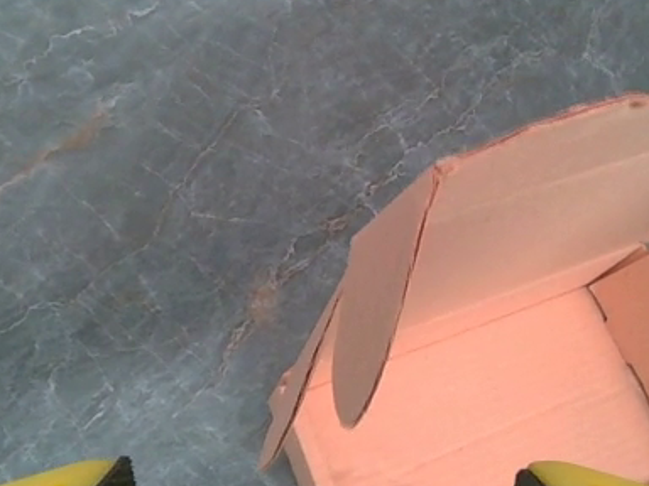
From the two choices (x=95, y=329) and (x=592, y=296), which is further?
(x=592, y=296)

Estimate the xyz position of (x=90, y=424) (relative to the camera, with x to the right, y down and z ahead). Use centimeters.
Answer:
(-8.2, 6.3, 23.0)

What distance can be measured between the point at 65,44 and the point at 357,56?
128 millimetres

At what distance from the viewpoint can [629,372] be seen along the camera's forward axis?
0.897 feet

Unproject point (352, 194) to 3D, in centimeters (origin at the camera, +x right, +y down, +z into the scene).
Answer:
(1.2, -2.0, 28.1)

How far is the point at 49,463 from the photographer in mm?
223

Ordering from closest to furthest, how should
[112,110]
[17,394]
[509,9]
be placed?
[17,394] → [112,110] → [509,9]

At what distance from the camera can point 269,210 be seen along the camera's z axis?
271 millimetres

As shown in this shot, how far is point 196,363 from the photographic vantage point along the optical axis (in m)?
0.244

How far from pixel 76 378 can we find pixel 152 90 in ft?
0.404

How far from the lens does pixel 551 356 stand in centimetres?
26.9

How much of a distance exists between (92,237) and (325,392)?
4.20 inches

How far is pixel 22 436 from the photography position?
224 millimetres

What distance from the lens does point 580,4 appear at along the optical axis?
0.345 m

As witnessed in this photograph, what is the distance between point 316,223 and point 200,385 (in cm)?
8.0

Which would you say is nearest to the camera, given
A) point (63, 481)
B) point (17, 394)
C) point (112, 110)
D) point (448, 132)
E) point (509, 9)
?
point (63, 481)

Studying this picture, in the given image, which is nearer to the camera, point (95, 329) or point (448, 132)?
point (95, 329)

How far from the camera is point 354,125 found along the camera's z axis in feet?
0.960

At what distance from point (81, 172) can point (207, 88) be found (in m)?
0.064

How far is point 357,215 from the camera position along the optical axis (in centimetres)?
27.8

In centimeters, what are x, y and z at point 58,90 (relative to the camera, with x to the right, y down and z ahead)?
(-11.0, -6.3, 27.2)

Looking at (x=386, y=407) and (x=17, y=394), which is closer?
(x=17, y=394)

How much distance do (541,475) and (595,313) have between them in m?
0.215
